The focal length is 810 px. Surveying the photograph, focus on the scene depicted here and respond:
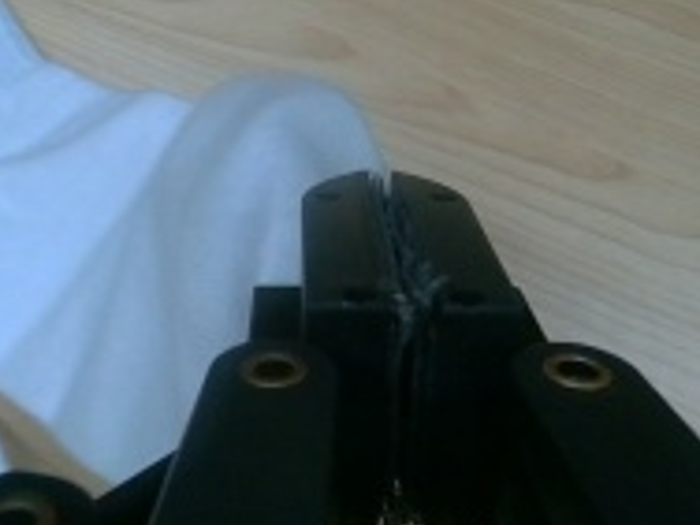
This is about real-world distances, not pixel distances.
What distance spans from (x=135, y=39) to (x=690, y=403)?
7.02 inches

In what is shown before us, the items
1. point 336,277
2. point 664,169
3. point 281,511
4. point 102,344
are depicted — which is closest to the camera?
point 281,511

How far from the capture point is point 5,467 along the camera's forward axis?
186 mm

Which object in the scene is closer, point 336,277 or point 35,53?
point 336,277

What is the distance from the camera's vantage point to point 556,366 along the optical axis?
76 millimetres

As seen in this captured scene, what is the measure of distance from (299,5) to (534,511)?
19.7 centimetres

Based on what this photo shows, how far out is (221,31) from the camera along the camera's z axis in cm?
23.4

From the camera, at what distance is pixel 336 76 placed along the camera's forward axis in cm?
23.1

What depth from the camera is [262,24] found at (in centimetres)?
23.6

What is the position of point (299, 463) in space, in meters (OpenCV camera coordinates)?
(-0.004, 0.015, 0.062)

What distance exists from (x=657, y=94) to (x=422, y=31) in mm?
70

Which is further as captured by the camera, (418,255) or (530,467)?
(418,255)

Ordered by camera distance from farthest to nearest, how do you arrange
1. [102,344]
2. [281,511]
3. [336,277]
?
[102,344], [336,277], [281,511]

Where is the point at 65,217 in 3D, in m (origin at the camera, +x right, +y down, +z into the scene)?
(-0.076, -0.012, 0.210)

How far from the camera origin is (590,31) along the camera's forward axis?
242mm

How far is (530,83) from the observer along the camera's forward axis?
23.4cm

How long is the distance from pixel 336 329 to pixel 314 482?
2.2cm

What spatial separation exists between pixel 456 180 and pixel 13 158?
4.77 inches

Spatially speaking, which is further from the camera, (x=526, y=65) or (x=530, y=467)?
(x=526, y=65)

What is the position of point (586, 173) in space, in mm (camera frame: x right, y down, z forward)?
(64, -25, 225)

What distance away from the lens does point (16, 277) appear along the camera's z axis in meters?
0.203

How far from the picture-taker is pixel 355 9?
0.787ft
